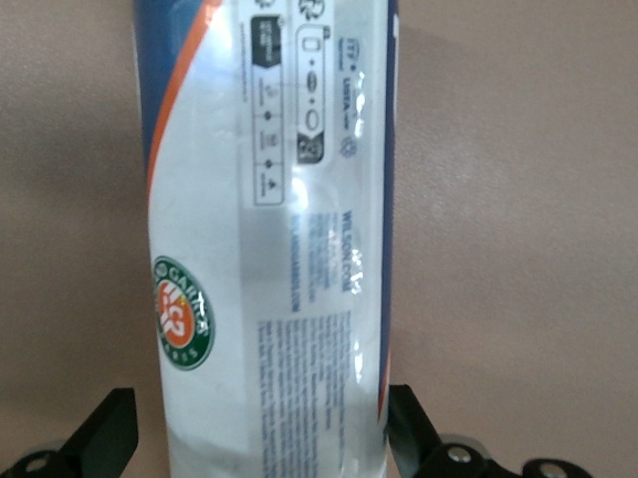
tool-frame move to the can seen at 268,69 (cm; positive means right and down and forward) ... (0.5, -10.4, -6.2)
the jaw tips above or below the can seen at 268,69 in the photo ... below
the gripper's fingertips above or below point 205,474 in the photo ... above
